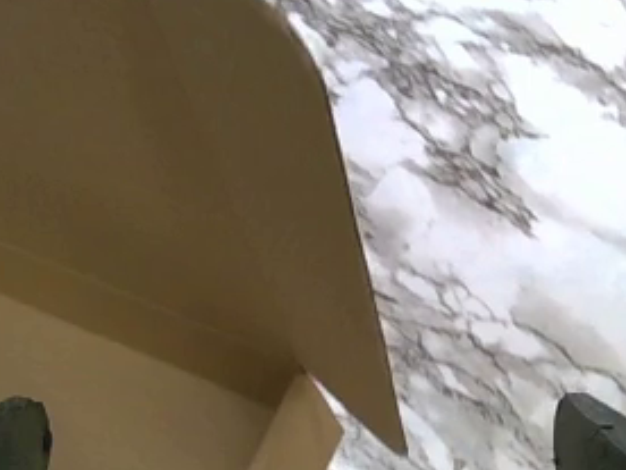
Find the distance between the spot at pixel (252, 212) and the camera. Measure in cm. Looks like 22.0cm.
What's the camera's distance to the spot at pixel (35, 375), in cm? Its depth is about 40.3cm.
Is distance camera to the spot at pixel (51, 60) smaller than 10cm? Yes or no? no
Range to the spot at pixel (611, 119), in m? It's 0.453m away.
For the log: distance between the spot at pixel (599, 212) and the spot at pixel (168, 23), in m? Around 0.304m.
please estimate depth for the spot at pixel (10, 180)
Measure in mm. The depth is 290mm.
